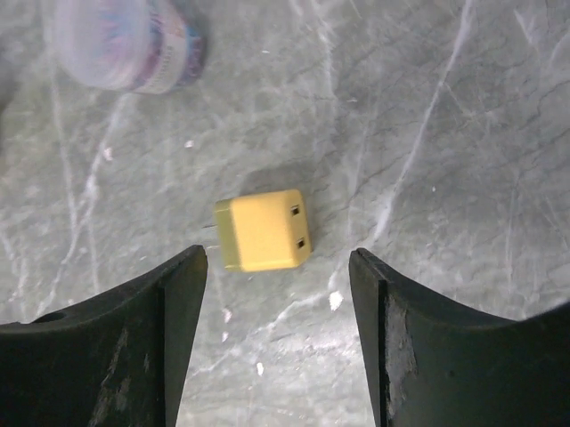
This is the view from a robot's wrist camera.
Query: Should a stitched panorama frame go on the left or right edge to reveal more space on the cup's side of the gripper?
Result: Left
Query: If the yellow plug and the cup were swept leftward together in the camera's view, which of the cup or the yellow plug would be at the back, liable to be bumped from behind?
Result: The yellow plug
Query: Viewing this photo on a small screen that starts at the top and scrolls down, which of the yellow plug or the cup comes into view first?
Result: The cup
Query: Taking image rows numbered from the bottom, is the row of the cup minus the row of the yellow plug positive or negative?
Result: Positive
